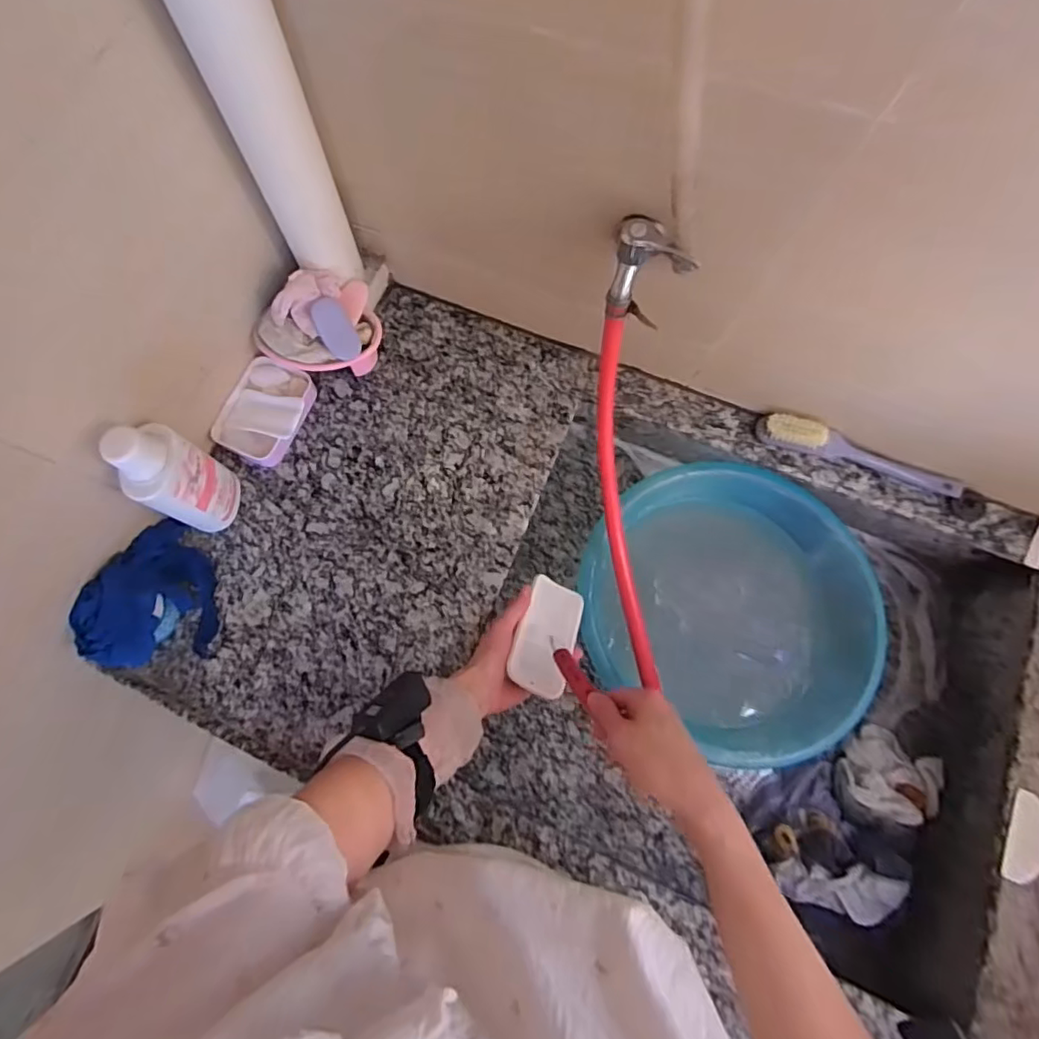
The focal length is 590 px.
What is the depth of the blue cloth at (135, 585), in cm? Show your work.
Opposite edges: (146, 527), (145, 665)
True span across the line of sight ≈ 15.5 cm
Span in pixels = √((146 − 145)² + (665 − 527)²) = 138 px
Depth = focal length × true span ÷ span in pixels = 590 × 15.5 ÷ 138 = 66.3 cm
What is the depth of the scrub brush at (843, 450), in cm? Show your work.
Opposite edges: (755, 426), (967, 490)
True span across the line of sight ≈ 26.1 cm
Span in pixels = √((967 − 755)² + (490 − 426)²) = 221 px
Depth = focal length × true span ÷ span in pixels = 590 × 26.1 ÷ 221 = 69.7 cm
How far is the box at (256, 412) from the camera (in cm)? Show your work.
Opposite edges: (299, 370), (249, 463)
True span across the line of sight ≈ 13.5 cm
Span in pixels = √((299 − 249)² + (463 − 370)²) = 106 px
Depth = focal length × true span ÷ span in pixels = 590 × 13.5 ÷ 106 = 75.1 cm
